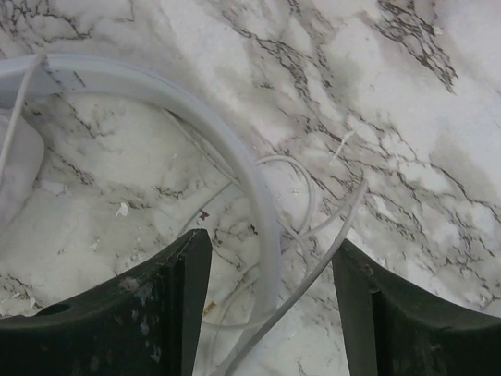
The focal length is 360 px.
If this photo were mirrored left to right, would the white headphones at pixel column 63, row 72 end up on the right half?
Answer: Yes
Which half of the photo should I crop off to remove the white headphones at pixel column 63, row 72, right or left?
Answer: Left
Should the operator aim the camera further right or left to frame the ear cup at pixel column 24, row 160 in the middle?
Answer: Left
